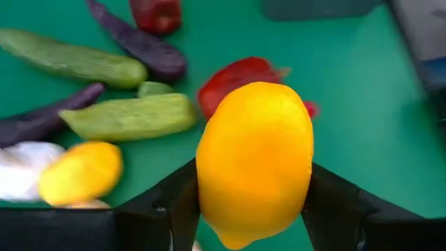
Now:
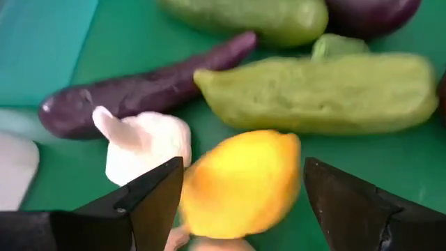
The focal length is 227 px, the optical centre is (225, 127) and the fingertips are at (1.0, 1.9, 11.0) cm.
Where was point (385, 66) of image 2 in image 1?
[166, 100]
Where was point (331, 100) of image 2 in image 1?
[143, 120]
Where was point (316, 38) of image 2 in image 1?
[140, 83]
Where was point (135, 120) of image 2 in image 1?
[16, 149]
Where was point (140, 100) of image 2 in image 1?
[18, 135]
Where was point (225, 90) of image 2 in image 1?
[83, 121]
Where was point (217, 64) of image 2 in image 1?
[76, 105]
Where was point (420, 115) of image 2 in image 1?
[183, 123]
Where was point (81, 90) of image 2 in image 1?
out of view
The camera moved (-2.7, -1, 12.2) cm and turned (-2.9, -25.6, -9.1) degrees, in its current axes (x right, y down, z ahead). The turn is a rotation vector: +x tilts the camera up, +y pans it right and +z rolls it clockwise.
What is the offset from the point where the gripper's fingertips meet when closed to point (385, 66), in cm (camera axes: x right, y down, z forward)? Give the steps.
Same point in image 1: (166, 100)
Lens distortion: small
With the camera's turn undone = (166, 100) rotated by (2.9, 25.6, 9.1) degrees = (275, 88)
Disparity in x = 275 - 385 = -110 px
Pixels from centre = 275 - 225 = 50 px
Depth = (focal length · move right - pixels from centre · move ahead) / disparity = (227 · (-2.7) - 50 · 12.2) / (-110) = (-612.9 - 610) / (-110) = -1222.9 / (-110) = 11.1 cm
Right of the camera ≈ 8.0 cm
Down from the camera ≈ -3.0 cm
Offset = (right, down, depth) - fingertips = (8.0, -3.0, 11.1) - (1.0, 1.9, 11.0) = (7.0, -4.9, 0.1) cm
Is that point where the fingertips would close? no
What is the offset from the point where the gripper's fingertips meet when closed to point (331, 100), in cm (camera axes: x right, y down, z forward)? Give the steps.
Same point in image 1: (143, 120)
Lens distortion: small
With the camera's turn undone = (143, 120) rotated by (2.9, 25.6, 9.1) degrees = (250, 105)
Disparity in x = 250 - 331 = -81 px
Pixels from centre = 250 - 225 = 25 px
Depth = (focal length · move right - pixels from centre · move ahead) / disparity = (227 · (-2.7) - 25 · 12.2) / (-81) = (-612.9 - 305) / (-81) = -917.9 / (-81) = 11.3 cm
Right of the camera = (x - centre x) · depth / focal length = (331 - 225) · 11.3 / 227 = 5.3 cm
Down from the camera = (y - centre y) · depth / focal length = (100 - 127) · 11.3 / 227 = -1.3 cm
Offset = (right, down, depth) - fingertips = (5.3, -1.3, 11.3) - (1.0, 1.9, 11.0) = (4.3, -3.2, 0.3) cm
Is that point where the fingertips would close? no
